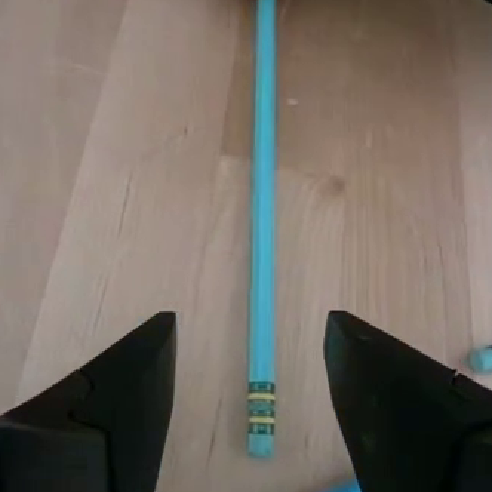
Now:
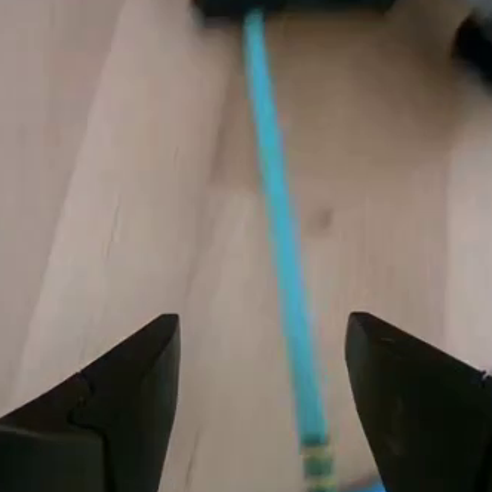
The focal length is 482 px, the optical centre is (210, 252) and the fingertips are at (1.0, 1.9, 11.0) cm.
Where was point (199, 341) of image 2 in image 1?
[211, 322]
